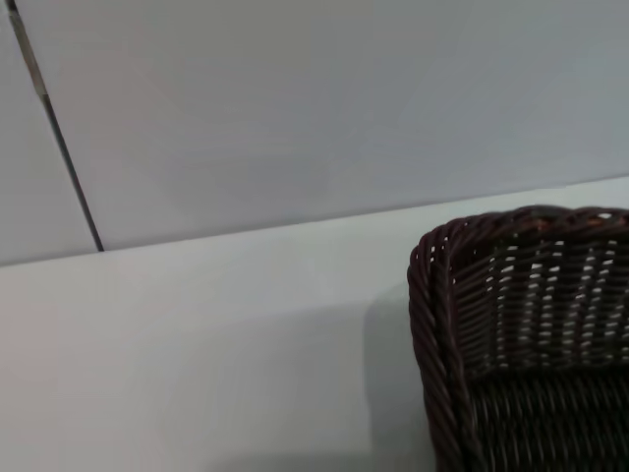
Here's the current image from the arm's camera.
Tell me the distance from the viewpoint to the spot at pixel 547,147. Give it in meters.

roughly 0.508 meters

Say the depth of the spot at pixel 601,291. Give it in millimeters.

roughly 393 millimeters

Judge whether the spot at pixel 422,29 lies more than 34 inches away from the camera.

nope

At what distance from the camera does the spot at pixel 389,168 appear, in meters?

roughly 0.497 meters

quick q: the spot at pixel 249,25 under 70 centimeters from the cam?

yep

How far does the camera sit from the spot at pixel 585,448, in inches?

roughly 14.4 inches

